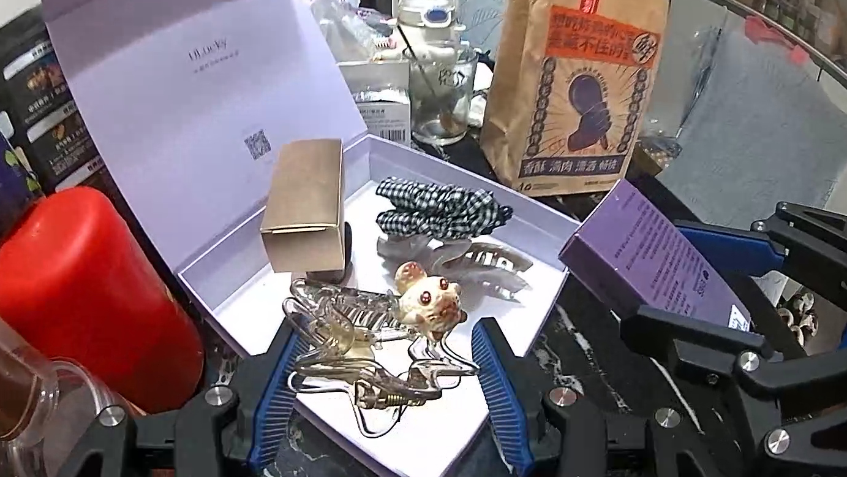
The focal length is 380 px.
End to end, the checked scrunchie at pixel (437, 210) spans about 3.2 inches.
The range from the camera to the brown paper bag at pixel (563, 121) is 12.3 inches.
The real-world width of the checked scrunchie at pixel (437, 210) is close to 1.4 inches.
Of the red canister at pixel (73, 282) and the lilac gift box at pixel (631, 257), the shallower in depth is the lilac gift box.
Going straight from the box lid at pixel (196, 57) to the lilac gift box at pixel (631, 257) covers 11.8 inches.
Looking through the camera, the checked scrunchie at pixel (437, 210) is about 9.3 inches away.
